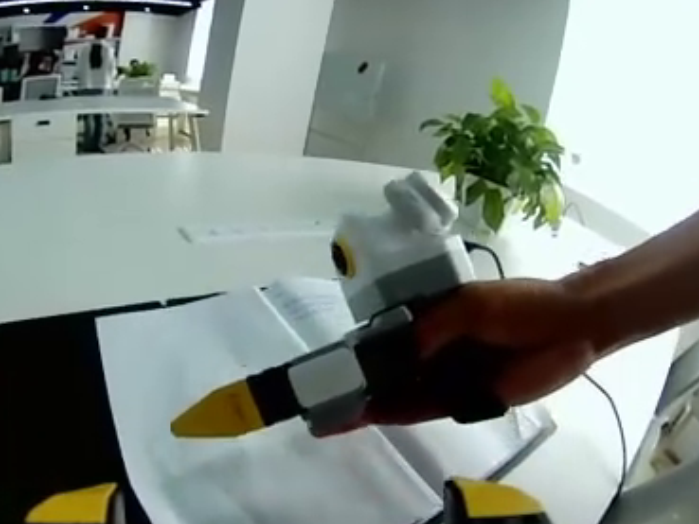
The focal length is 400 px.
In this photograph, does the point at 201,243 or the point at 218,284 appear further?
the point at 201,243

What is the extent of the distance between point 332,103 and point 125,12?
15.897 ft

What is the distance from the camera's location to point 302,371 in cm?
18.5

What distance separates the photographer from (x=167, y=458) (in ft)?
0.727

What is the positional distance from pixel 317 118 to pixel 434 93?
4.367ft

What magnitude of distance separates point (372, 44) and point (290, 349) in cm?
354.3

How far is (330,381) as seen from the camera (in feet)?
0.606

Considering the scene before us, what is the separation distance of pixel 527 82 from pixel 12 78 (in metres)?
5.512

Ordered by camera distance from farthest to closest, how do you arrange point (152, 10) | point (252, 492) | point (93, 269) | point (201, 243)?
point (152, 10) → point (201, 243) → point (93, 269) → point (252, 492)

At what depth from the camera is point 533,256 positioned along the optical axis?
0.920 m

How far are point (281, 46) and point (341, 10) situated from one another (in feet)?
4.165

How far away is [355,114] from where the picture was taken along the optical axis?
3424 millimetres

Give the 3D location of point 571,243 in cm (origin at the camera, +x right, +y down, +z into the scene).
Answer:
(78.5, -8.5, 125.5)

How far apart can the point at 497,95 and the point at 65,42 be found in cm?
492.9

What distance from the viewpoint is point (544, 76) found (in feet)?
7.398

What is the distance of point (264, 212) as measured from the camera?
702 mm

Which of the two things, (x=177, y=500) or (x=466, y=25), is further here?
(x=466, y=25)

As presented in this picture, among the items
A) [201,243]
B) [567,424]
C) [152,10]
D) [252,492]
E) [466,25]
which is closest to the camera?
[252,492]

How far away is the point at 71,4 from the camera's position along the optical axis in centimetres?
446.1

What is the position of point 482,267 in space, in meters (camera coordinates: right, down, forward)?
(0.252, 0.006, 0.729)

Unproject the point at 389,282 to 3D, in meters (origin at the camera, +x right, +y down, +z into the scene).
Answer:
(0.021, 0.011, 0.213)

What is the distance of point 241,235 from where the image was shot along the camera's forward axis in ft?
1.925

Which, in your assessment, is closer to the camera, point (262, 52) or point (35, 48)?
point (262, 52)
